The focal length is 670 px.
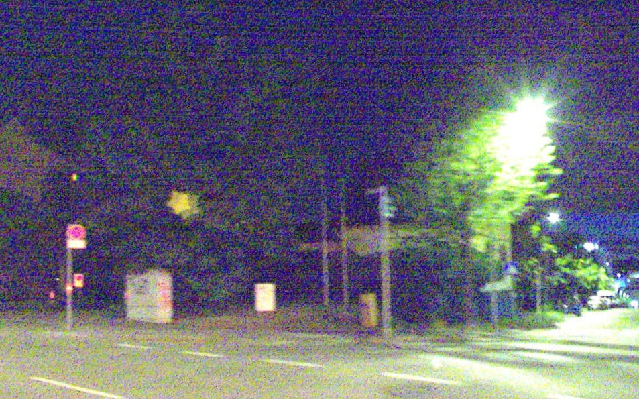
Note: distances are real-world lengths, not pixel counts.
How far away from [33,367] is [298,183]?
13404 millimetres

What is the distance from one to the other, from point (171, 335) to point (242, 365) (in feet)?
23.7

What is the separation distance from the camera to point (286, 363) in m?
10.9

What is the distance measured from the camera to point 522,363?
10.2 m

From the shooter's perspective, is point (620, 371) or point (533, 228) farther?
point (533, 228)

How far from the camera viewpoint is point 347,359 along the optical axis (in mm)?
11069

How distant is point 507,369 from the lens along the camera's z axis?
945 centimetres

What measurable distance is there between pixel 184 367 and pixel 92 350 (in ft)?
14.2

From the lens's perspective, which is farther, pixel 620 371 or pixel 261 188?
pixel 261 188

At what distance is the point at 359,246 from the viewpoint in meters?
37.4

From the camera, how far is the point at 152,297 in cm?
2303

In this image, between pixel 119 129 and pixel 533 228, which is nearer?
pixel 119 129

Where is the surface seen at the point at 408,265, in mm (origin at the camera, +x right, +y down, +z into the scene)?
(4137, 2942, 30665)

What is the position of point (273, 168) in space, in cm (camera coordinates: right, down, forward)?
(-148, -100, 2356)

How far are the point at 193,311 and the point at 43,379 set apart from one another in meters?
13.5

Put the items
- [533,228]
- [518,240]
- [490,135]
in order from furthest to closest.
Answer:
[533,228] > [518,240] > [490,135]

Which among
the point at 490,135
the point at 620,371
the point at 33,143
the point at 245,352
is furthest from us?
the point at 33,143

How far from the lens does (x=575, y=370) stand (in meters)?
9.35

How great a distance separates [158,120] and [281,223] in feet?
20.4

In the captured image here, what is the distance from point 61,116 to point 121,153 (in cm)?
1543

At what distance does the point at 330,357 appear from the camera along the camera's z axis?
11.6 metres

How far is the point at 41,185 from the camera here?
3264 cm

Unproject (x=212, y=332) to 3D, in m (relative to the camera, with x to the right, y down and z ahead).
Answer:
(-2.81, 3.49, 18.52)
